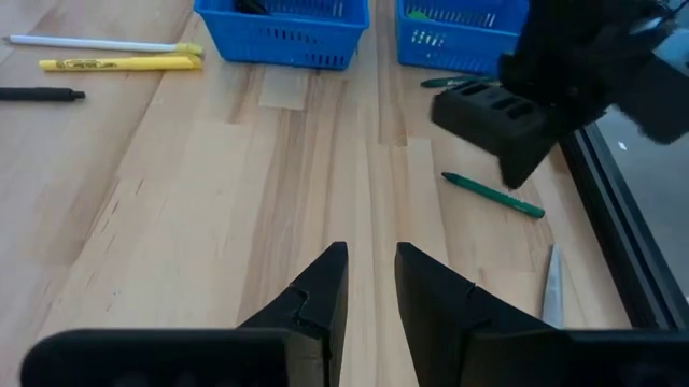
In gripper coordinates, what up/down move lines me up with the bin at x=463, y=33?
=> The gripper's vertical error to the bin at x=463, y=33, expressed in its own frame, is 8.4 cm up.
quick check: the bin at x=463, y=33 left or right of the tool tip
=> Compared with the jaws, the bin at x=463, y=33 is off to the right.
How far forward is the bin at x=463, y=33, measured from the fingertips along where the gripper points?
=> The fingertips would draw even with the bin at x=463, y=33 after a forward move of 27.1 cm.
